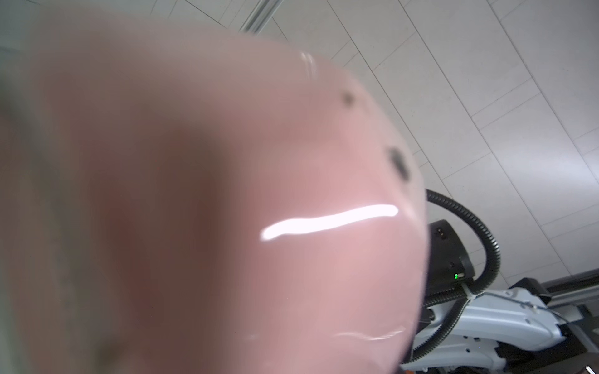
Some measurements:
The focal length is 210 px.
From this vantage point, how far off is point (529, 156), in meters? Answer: roughly 0.501 meters
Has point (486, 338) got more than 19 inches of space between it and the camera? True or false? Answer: false
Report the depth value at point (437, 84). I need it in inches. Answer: roughly 20.6 inches
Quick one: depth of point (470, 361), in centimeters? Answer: roughly 29.3 centimeters
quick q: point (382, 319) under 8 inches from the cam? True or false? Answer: true
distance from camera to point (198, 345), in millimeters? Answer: roughly 69 millimeters
